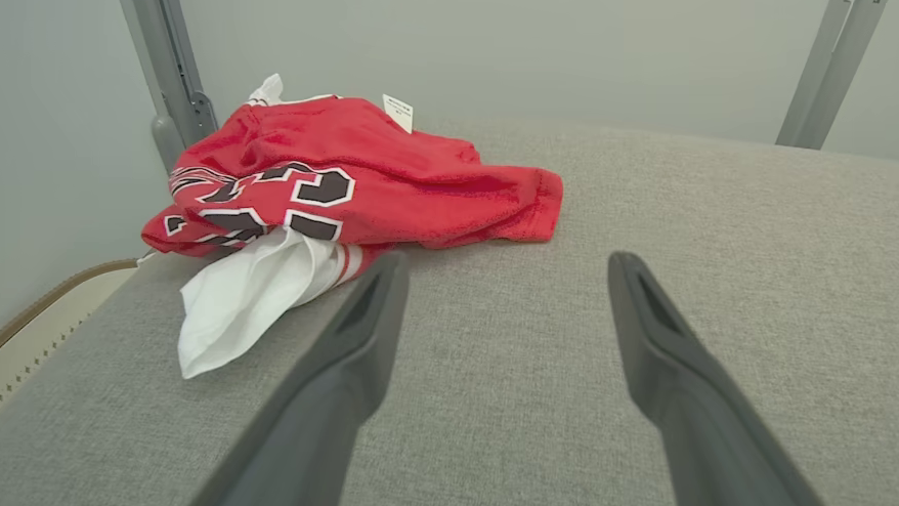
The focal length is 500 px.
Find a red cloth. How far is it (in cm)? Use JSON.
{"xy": [308, 166], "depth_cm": 29.1}
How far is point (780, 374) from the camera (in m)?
0.246
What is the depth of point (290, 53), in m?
0.806
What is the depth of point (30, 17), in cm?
52.1
